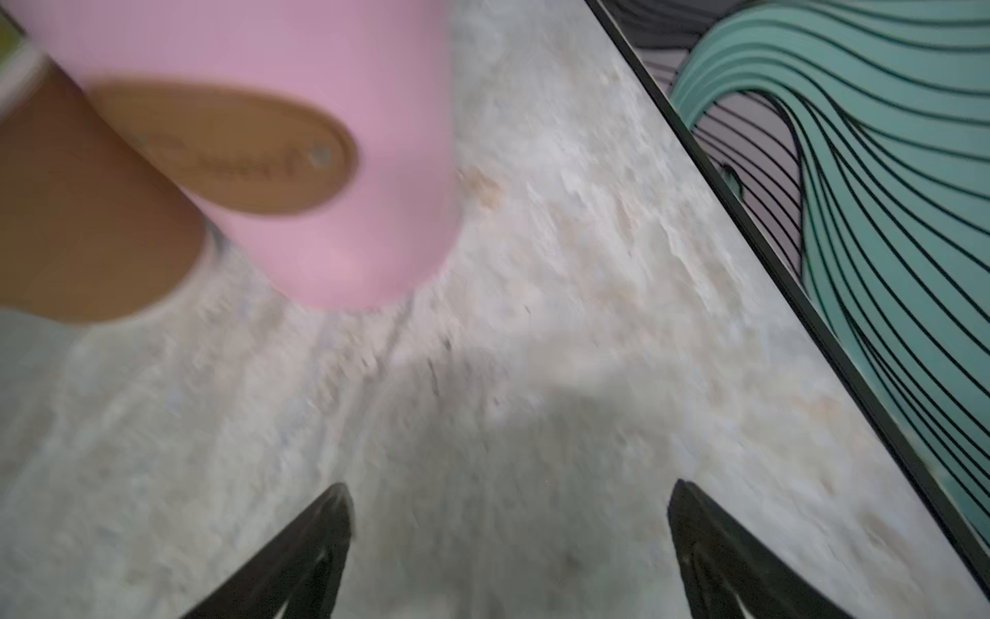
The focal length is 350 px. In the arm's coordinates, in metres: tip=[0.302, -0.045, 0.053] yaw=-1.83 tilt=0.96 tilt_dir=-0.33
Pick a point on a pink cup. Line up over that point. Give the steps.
Pink cup: pixel (299, 134)
Spot straight below the gripper: (492, 503)
Gap right in the picture ≈ -0.055 m
Gap up in the picture ≈ 0.075 m
Picture right, in the arm's axes = (cos(yaw), sin(yaw)) = (cos(-1.83), sin(-1.83)) = (-0.256, -0.967)
Picture up, in the arm's axes = (-sin(yaw), cos(yaw)) = (0.967, -0.256)
Move = gap right × picture right + gap up × picture up = -0.055 × (-0.256, -0.967) + 0.075 × (0.967, -0.256) = (0.087, 0.034) m
Goal = tip + move = (0.302, -0.045) + (0.087, 0.034) = (0.389, -0.011) m
Length of the move = √(0.087² + 0.034²) = 0.093 m
Lined up to begin with (within 0.02 m)? 0.093 ≥ 0.02, so no
